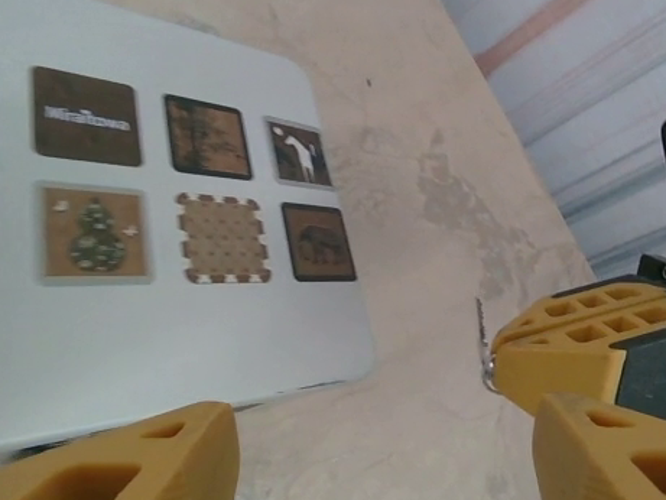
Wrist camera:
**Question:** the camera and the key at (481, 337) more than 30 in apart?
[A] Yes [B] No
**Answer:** [B]

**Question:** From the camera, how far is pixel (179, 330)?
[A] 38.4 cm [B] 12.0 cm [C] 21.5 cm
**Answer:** [C]

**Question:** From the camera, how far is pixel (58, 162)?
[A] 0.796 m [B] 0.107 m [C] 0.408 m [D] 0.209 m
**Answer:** [D]

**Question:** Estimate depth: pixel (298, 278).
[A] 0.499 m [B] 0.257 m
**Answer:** [B]

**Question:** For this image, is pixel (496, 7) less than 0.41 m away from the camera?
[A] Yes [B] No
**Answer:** [B]

